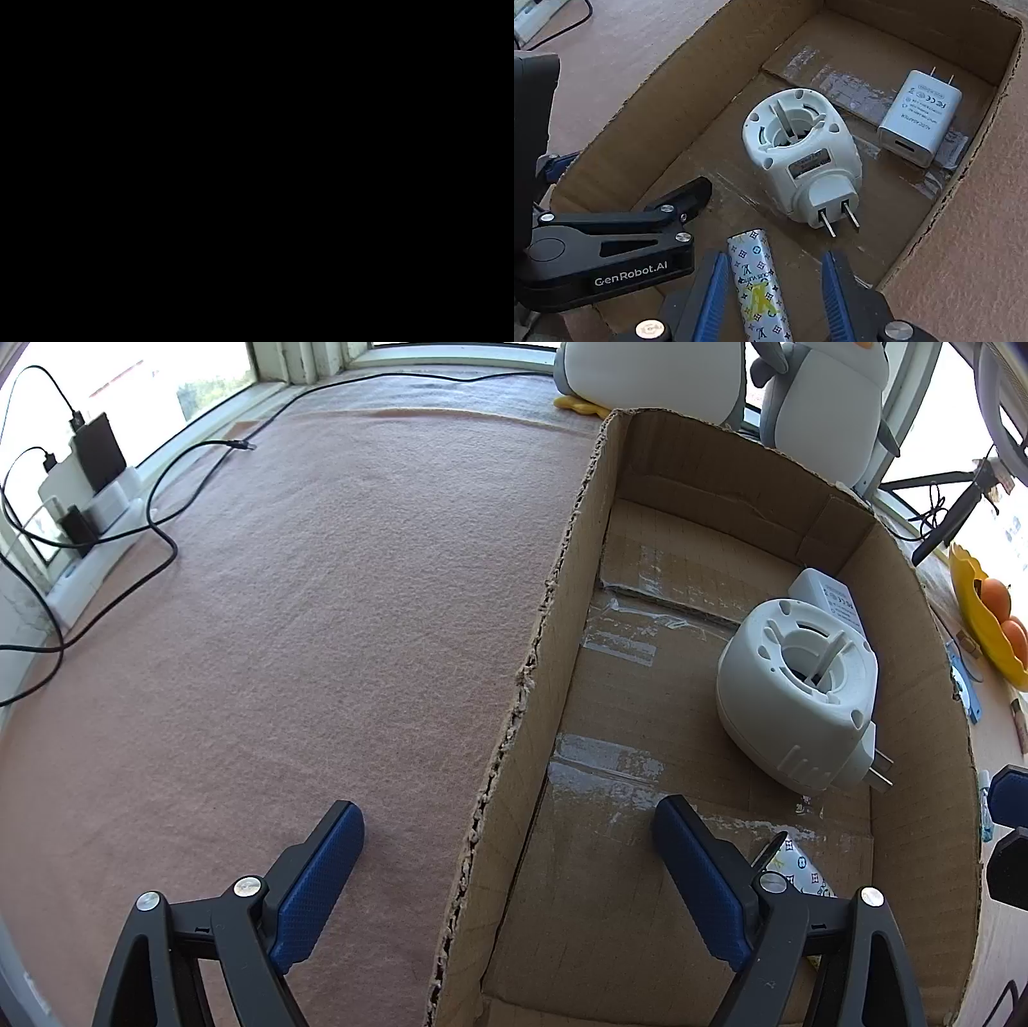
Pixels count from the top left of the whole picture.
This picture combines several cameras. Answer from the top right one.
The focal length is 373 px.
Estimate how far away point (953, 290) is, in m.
0.178
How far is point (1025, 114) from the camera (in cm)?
21.1
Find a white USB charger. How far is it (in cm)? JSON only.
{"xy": [920, 116], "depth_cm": 19.5}
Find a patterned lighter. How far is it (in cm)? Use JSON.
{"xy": [761, 302], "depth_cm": 18.5}
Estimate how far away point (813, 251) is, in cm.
20.3
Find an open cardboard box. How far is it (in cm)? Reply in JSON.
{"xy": [914, 197], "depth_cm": 20.4}
